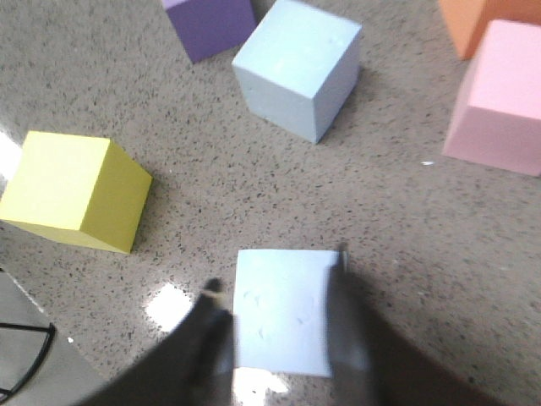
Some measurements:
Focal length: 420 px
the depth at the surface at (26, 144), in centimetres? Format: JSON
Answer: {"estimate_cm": 27.0}
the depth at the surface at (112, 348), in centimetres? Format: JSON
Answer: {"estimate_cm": 27.9}
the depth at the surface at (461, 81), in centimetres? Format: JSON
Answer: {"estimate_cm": 30.5}
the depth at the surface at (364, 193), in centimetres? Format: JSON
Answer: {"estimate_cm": 28.7}
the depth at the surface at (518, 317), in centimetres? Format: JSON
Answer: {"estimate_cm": 24.4}
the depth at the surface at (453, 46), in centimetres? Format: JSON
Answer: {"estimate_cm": 31.6}
